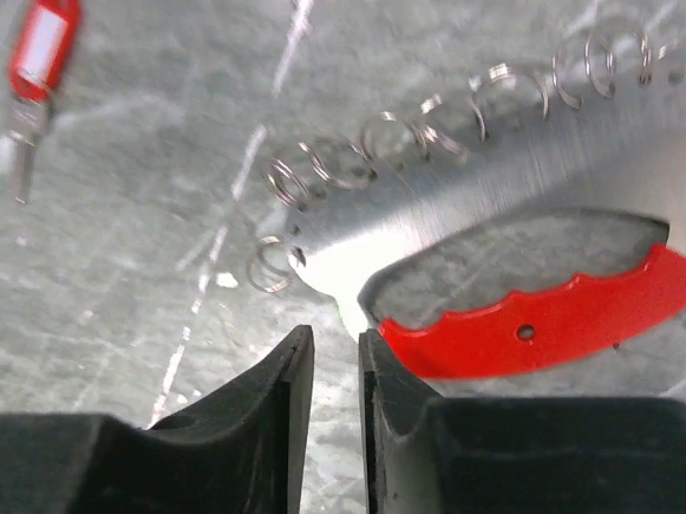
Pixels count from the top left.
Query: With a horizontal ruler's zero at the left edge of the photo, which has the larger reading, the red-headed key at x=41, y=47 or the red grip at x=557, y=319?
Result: The red grip.
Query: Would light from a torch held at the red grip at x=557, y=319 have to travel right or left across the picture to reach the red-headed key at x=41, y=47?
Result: Left.
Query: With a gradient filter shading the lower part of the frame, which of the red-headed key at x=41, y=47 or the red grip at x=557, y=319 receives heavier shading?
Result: The red grip.
